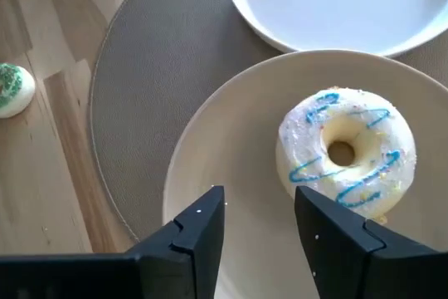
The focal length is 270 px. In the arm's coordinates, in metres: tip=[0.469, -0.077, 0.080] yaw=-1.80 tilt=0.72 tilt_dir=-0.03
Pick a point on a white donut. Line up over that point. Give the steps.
White donut: at (347, 154)
Where the gripper would land: (273, 215)
Offset right in the image ≈ 0.048 m
Offset up in the image ≈ 0.034 m
Image right, in the arm's axes = (cos(yaw), sin(yaw)) = (cos(-1.80), sin(-1.80)) = (-0.227, -0.974)
Image up, in the arm's axes = (-sin(yaw), cos(yaw)) = (0.974, -0.227)
Move = offset right * image right + offset up * image up = 0.048 * (-0.227, -0.974) + 0.034 * (0.974, -0.227) = (0.022, -0.054) m
Target = tip + move = (0.469, -0.077) + (0.022, -0.054) = (0.491, -0.131) m
Length of the move = sqrt(0.022^2 + (-0.054)^2) = 0.058 m
Lined up already (within 0.02 m)? 0.058 >= 0.02, so no
